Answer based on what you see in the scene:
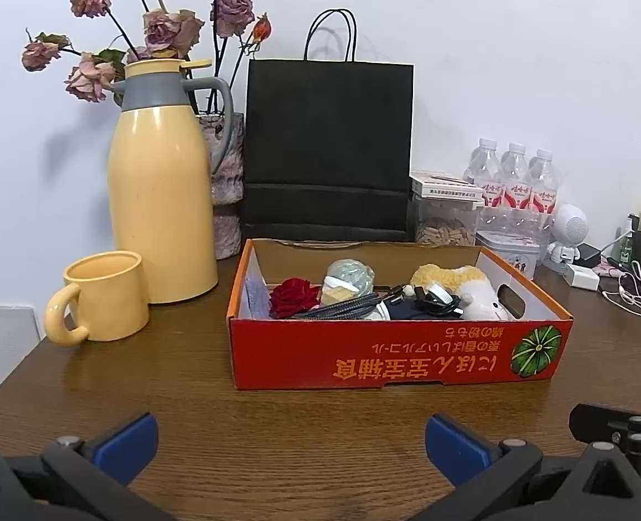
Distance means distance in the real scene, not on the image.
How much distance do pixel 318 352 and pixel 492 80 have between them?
633 millimetres

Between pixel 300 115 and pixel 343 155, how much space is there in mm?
90

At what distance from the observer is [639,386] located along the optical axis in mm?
356

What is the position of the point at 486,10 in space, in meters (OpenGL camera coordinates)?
(0.317, 0.484, -0.629)

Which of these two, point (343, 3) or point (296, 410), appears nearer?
point (296, 410)

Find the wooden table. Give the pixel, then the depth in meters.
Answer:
(204,417), 0.305 meters

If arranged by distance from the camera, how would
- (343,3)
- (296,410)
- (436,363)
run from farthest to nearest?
(343,3) → (436,363) → (296,410)

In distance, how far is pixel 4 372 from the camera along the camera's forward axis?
85.5 cm

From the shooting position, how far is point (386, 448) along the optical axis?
0.282 metres

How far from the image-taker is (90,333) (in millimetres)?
400

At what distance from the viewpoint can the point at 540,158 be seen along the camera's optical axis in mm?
690

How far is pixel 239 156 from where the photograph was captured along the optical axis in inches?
24.89

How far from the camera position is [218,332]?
0.441 metres

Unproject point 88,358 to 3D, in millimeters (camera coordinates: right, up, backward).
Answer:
(-245, -97, -375)

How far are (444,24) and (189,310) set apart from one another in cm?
65.5

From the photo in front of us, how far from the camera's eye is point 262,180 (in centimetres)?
62.9

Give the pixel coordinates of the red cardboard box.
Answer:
(395,356)

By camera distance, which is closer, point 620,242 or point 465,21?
point 465,21

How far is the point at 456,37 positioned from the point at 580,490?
775mm
